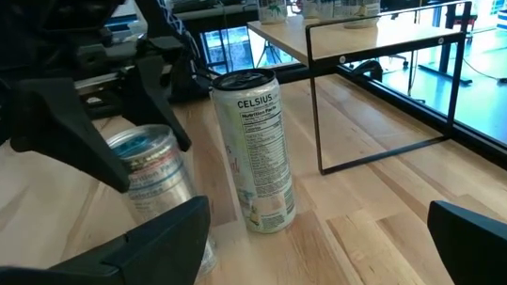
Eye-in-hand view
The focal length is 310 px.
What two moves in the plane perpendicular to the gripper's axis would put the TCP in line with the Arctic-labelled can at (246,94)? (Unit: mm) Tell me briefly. Shift 50 mm to the left and 20 mm up.
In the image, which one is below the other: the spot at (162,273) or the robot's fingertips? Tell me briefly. In the image, the spot at (162,273) is below the robot's fingertips.
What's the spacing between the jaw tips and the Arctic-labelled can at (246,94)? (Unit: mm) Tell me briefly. Around 154 mm to the Arctic-labelled can at (246,94).
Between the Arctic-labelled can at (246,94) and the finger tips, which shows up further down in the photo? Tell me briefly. The finger tips are further down in the photo.
